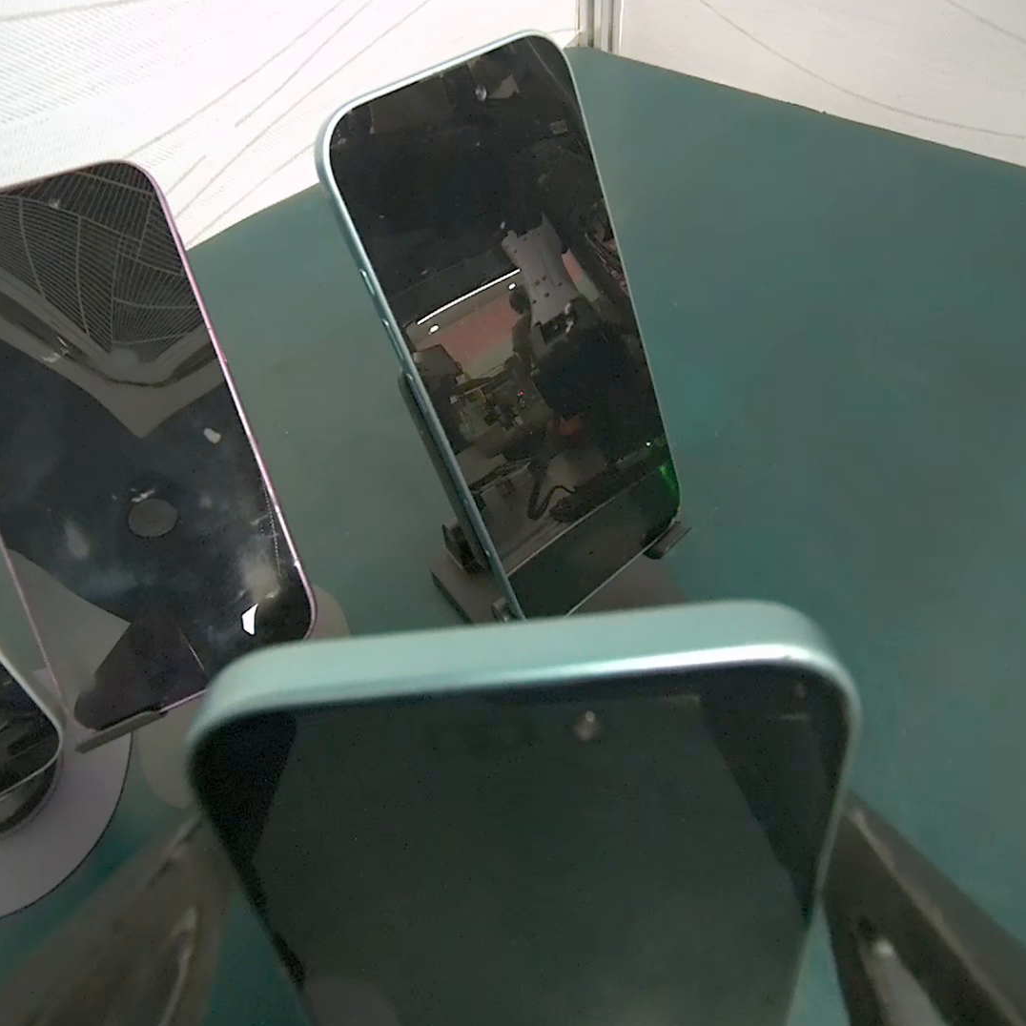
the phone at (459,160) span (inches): 6
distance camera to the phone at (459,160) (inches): 6
